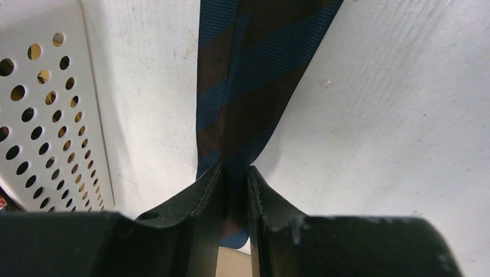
<question>which direction does the white lattice basket seen at x=53, y=161 need to be dragged to reach the fabric seen at x=260, y=34, right or left?
A. left
B. right</question>
<answer>B</answer>
<question>Hey, if I nudge the gripper 0.59in forward, are the fingertips going to end up short of the fabric seen at x=260, y=34?
A. No
B. Yes</question>
<answer>B</answer>
<question>In this photo, which way must the fabric seen at x=260, y=34 travel vertically to reach the white lattice basket seen at x=53, y=161: up or down?
A. down
B. up</question>
<answer>A</answer>
